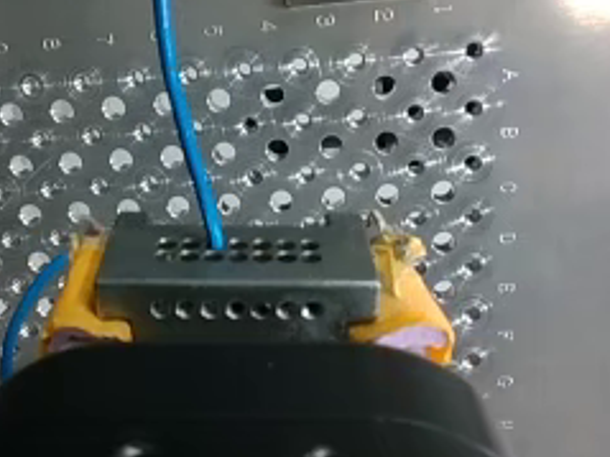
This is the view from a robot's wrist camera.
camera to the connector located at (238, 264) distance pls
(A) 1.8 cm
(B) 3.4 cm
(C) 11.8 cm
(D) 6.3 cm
(C) 11.8 cm

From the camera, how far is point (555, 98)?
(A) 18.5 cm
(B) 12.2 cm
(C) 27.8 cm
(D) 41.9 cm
(C) 27.8 cm

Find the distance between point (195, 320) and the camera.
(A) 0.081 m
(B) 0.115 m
(B) 0.115 m

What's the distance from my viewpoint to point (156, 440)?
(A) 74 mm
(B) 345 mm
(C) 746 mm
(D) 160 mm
(A) 74 mm

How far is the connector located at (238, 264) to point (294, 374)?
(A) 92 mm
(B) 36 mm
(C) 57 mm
(B) 36 mm

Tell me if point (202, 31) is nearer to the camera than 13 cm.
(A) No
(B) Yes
(A) No

